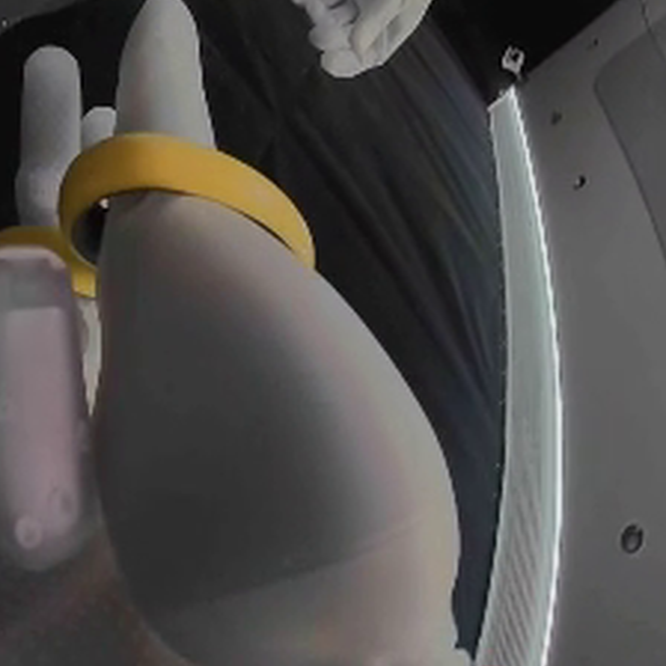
What's the additional depth of pixel 518,108 compared with pixel 352,212? -> About 1.37 m.
I want to know how far pixel 521,215 is from the camera. -> 2.04 m from the camera.
What's the length of the vector from pixel 352,212 to pixel 521,215? -> Roughly 1.36 m in a straight line.
Estimate the camera's range to pixel 480,331. -> Pixel 480,331 sits about 1.58 m away.
how far away is pixel 459,272 from the camera in this shot -> I'd estimate 1.55 m.
Pixel 385,102 and pixel 310,123: distance? -> Just about 0.51 m.
